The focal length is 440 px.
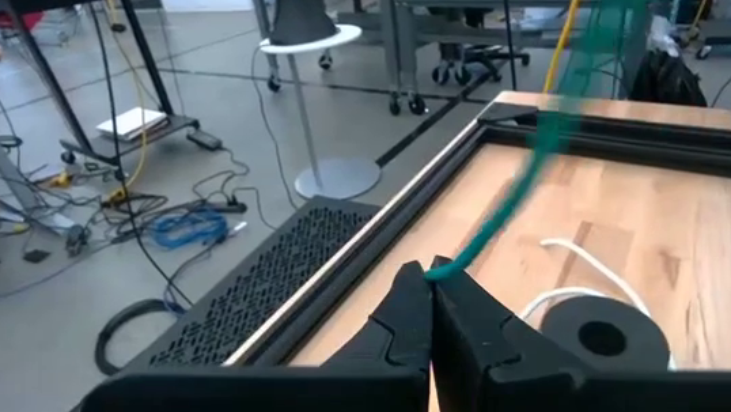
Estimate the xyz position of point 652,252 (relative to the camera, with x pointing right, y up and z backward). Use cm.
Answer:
(23.0, -3.7, -33.8)

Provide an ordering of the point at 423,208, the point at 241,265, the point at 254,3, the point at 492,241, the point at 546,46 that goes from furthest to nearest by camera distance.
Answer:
the point at 254,3, the point at 546,46, the point at 241,265, the point at 423,208, the point at 492,241

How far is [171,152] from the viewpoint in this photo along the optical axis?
2.57 metres

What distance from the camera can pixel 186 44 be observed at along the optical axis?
462.4 centimetres

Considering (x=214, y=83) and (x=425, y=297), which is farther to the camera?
(x=214, y=83)

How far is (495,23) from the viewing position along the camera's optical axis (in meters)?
2.48

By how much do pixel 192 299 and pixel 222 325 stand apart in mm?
996

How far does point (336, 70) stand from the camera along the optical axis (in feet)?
11.62

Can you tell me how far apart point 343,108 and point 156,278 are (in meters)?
1.60

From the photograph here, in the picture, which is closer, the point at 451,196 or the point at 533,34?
the point at 451,196

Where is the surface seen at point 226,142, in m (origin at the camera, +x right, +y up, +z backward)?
(-0.800, 0.368, -2.585)

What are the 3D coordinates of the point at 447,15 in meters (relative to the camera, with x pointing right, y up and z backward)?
(0.482, 1.110, -2.545)

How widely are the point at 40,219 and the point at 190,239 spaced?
0.83 meters

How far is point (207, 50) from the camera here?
4269mm

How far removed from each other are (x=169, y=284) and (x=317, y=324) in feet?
4.72

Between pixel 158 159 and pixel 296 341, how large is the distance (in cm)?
248.6

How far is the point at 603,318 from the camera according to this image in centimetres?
25.3

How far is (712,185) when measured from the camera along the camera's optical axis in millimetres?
399

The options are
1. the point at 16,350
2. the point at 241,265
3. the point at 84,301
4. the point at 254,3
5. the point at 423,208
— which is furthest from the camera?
the point at 254,3

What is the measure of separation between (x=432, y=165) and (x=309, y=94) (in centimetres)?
278.3

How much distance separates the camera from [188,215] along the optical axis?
1939 millimetres

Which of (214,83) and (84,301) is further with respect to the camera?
(214,83)

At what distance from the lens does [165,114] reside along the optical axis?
2.58 m
